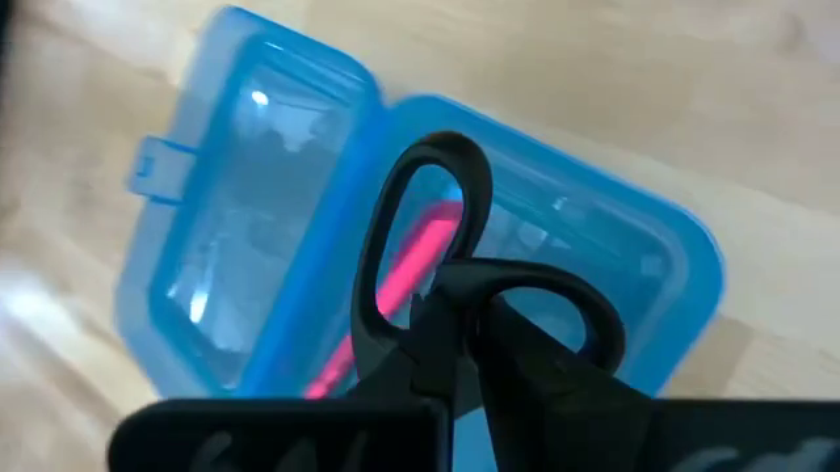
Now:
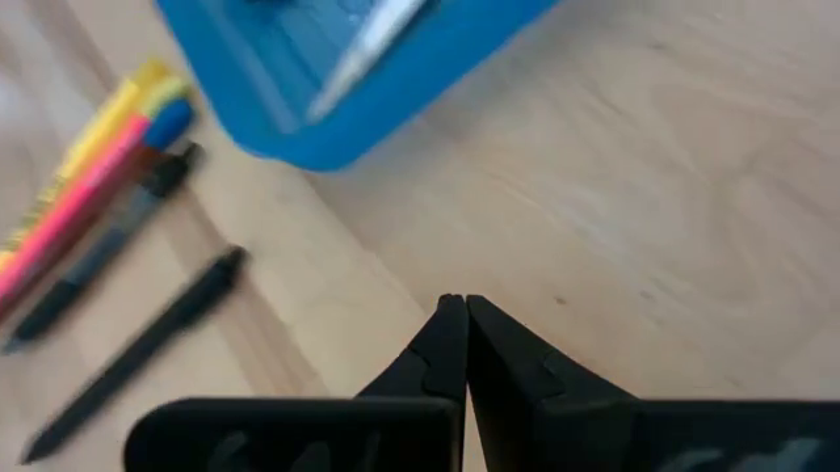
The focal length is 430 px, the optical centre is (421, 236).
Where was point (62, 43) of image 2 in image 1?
out of view
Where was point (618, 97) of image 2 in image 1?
out of view
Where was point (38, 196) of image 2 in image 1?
out of view
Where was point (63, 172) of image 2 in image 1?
out of view
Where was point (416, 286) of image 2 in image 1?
out of view
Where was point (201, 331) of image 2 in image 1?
out of view
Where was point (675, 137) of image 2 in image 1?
out of view
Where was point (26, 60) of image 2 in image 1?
out of view
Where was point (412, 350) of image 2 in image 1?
on the gripper
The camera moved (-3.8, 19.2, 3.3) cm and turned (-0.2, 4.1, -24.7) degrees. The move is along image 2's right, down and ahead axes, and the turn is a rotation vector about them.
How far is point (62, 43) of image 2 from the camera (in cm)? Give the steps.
Same point in image 1: out of view, so can't triangulate
Estimated depth ≈ 24.4 cm
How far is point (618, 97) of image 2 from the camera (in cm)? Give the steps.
Same point in image 1: out of view, so can't triangulate
Estimated depth ≈ 13.9 cm
